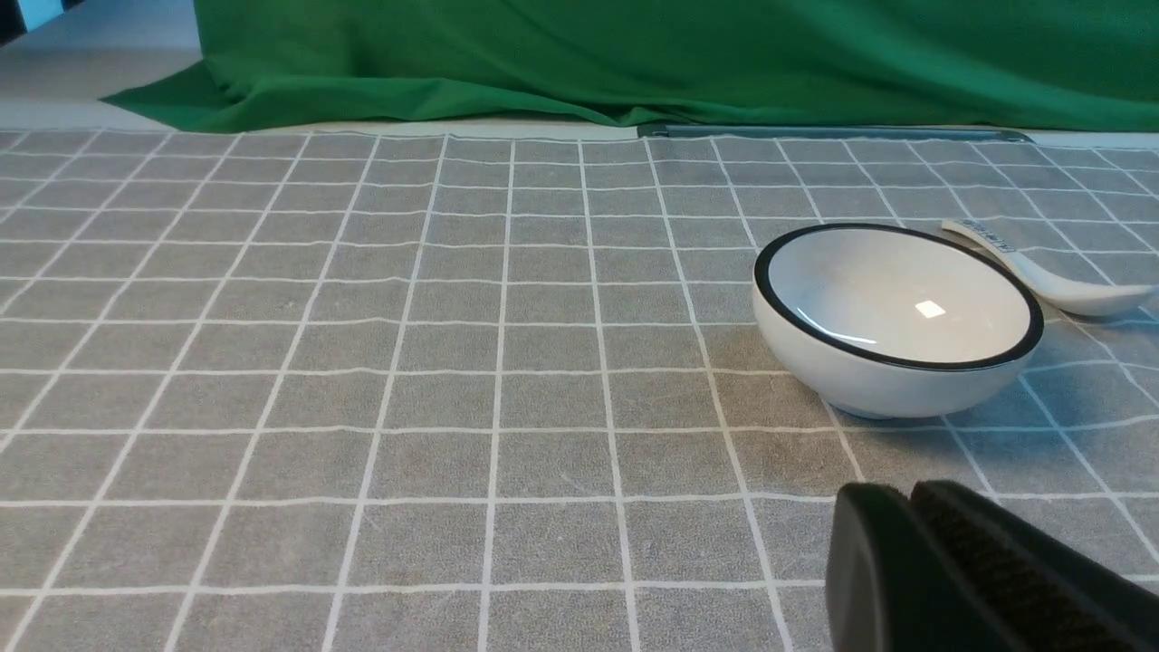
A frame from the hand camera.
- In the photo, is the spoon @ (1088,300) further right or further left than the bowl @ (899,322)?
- Right
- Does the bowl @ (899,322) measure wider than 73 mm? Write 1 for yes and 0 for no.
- 1
